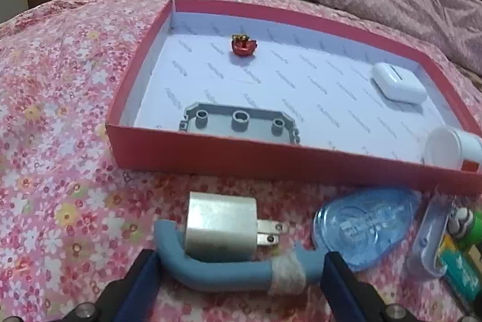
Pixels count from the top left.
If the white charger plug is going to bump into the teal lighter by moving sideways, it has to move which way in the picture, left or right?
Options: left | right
right
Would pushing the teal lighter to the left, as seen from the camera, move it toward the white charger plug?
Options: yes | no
yes
